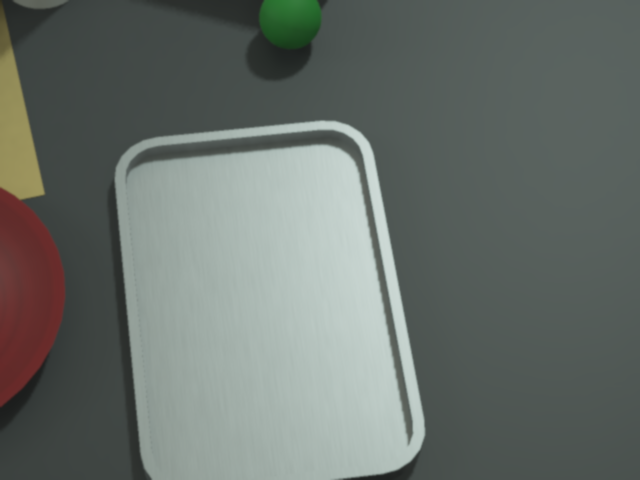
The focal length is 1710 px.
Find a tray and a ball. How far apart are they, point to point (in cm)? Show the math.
Tray: pixel (265, 308), depth ≈ 107.4 cm
Ball: pixel (290, 22), depth ≈ 115.3 cm
Gap in the image plane ≈ 19.0 cm
Depth gap = 115.3 - 107.4 = 7.9 cm
Total distance = √(gap in the image plane² + depth gap²) = √(19.0² + 7.9²) = 20.6 cm
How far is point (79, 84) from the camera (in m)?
1.17
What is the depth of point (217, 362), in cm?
105.3
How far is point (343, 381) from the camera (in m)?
1.05
